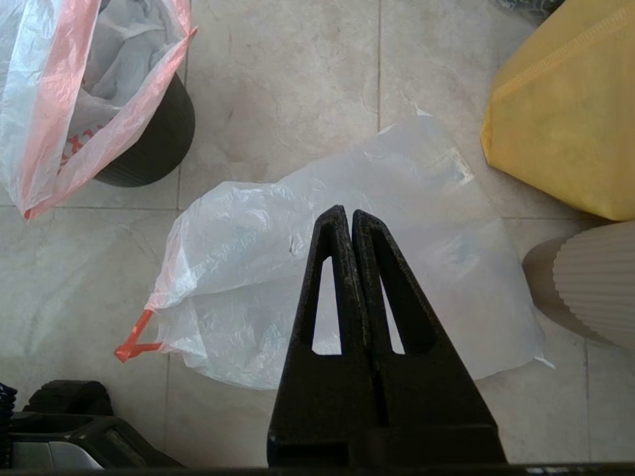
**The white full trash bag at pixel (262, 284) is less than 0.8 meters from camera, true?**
yes

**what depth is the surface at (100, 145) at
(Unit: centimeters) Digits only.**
35.9

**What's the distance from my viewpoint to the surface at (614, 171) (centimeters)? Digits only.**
50.7

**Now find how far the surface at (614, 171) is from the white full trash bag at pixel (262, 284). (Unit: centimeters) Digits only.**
44.0

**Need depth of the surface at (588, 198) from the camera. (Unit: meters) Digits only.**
0.552

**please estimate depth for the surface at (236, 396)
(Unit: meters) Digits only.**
0.617

